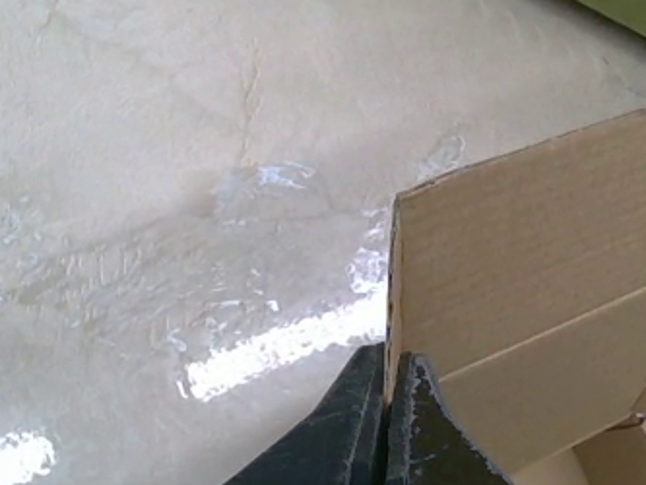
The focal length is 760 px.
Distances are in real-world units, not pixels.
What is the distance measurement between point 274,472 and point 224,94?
0.275 meters

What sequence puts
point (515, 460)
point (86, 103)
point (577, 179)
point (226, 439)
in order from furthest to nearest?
1. point (86, 103)
2. point (226, 439)
3. point (515, 460)
4. point (577, 179)

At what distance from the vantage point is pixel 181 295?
1.041 ft

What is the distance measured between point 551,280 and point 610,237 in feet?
0.051

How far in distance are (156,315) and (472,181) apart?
0.692ft

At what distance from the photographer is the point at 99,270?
316 millimetres

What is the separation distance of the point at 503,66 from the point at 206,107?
146mm

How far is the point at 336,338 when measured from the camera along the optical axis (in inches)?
12.64

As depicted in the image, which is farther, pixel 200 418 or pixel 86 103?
pixel 86 103

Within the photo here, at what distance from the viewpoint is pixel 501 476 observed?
0.084 metres

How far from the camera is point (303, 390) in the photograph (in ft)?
1.029

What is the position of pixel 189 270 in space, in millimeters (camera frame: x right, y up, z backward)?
(-54, -11, -321)

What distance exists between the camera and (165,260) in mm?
320

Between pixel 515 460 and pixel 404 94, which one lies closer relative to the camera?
pixel 515 460

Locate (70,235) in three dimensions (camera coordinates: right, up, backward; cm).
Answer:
(-9.9, 0.3, -31.8)

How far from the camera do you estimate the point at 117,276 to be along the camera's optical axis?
1.037ft

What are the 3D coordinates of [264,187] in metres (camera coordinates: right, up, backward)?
(-0.024, 0.024, -0.335)

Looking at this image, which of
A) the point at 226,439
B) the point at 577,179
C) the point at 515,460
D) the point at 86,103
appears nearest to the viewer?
the point at 577,179

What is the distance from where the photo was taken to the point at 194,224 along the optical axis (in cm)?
32.6

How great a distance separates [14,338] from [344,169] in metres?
0.148

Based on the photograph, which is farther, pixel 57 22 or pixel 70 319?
pixel 57 22

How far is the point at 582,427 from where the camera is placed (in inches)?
9.03

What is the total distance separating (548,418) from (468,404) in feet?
0.143
